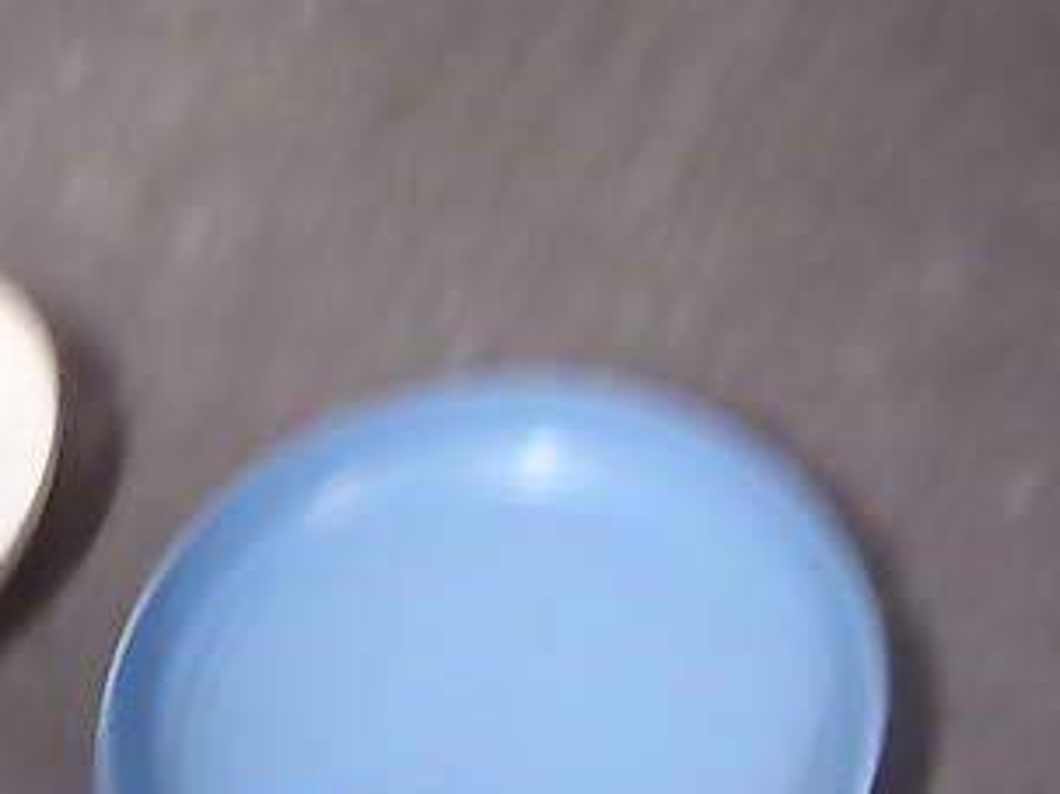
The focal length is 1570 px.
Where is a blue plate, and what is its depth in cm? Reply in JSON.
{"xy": [543, 617], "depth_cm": 42.8}
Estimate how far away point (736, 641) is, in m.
0.406
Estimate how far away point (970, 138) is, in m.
0.490
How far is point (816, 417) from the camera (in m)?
0.446
